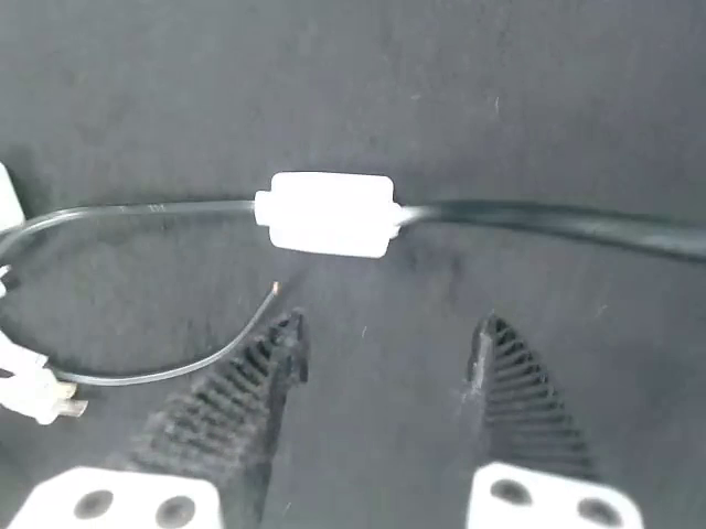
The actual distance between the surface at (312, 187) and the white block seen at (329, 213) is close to 12 millimetres.
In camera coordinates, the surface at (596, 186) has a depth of 211 millimetres.
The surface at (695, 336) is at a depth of 221 millimetres.
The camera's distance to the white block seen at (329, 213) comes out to 197 millimetres.
